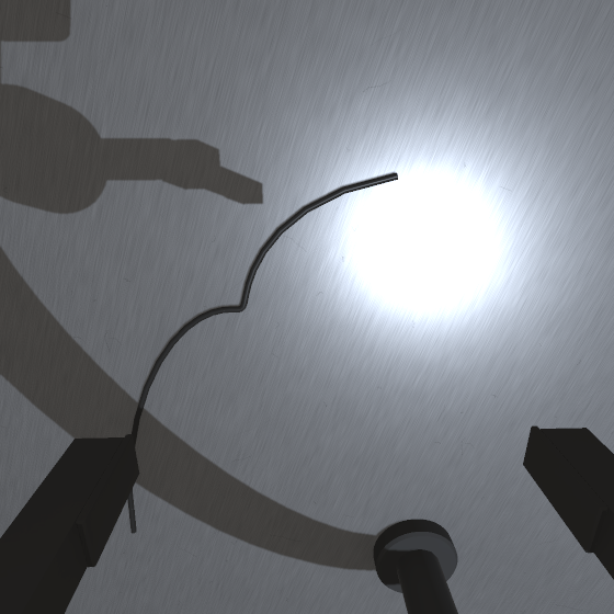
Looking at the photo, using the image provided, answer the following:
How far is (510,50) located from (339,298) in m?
0.234

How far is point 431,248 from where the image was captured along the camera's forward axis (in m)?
0.373

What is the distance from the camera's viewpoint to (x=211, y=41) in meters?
0.317

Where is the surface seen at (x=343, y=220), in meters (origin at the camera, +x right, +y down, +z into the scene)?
(0.031, -0.073, 0.362)

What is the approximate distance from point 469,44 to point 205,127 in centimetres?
21.2

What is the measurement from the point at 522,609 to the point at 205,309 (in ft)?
1.721

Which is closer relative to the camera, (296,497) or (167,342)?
(167,342)

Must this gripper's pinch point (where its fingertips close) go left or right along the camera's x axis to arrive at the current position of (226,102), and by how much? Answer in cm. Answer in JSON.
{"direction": "left", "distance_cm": 7.0}

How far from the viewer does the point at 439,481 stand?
453 mm

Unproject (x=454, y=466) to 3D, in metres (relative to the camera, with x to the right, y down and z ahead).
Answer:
(0.155, 0.167, 0.447)

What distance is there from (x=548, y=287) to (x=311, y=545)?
1.199ft

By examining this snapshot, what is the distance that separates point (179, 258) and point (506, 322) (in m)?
0.303

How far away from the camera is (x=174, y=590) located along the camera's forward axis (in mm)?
489

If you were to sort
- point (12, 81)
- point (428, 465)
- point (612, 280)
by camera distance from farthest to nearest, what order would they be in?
point (428, 465) > point (612, 280) > point (12, 81)

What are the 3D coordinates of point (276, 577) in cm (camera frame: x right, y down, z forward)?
(-3.4, 30.9, 48.8)

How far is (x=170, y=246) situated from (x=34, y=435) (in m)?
0.240

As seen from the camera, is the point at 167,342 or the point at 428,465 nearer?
the point at 167,342

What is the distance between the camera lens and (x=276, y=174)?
34.9cm

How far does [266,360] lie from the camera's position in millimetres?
401

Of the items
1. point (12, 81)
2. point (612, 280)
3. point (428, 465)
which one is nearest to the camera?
point (12, 81)

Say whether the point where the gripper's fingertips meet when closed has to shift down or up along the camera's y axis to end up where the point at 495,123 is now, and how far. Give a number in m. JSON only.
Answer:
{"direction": "up", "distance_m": 0.187}

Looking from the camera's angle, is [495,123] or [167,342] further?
[167,342]

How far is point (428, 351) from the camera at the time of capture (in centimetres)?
40.4

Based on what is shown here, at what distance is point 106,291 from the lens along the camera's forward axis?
1.230 feet

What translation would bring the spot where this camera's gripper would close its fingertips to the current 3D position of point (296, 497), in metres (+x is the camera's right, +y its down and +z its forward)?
(-0.019, 0.162, 0.333)

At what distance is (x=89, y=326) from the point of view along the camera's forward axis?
0.384m

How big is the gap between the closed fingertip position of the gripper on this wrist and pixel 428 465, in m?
0.369
